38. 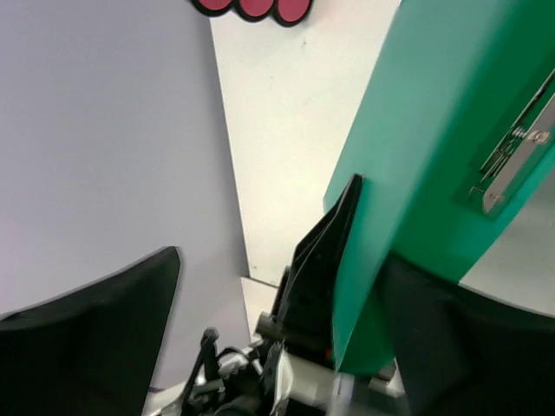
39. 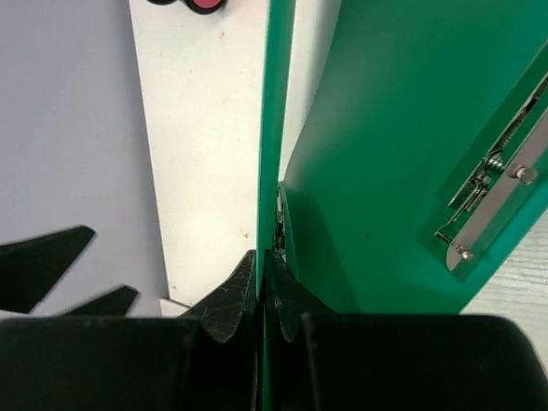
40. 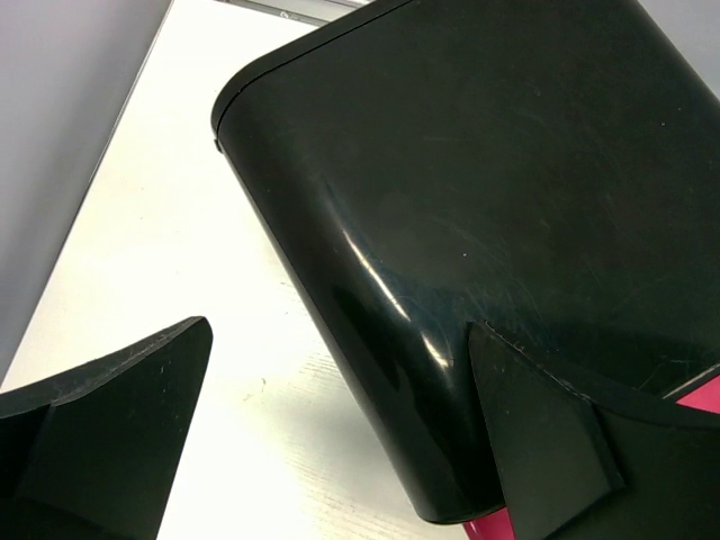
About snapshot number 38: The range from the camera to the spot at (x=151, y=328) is 114 mm.
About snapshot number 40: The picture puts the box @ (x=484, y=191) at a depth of 161 mm.
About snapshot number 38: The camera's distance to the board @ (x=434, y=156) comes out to 106 mm.
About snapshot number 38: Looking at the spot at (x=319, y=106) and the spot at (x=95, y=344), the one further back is the spot at (x=319, y=106).
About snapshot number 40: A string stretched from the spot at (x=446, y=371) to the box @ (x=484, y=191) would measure 67 mm.
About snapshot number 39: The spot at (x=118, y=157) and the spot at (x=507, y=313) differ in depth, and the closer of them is the spot at (x=507, y=313).
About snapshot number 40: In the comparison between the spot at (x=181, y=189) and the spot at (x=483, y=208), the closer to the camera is the spot at (x=483, y=208).
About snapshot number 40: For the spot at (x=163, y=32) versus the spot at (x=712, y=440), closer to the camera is the spot at (x=712, y=440).
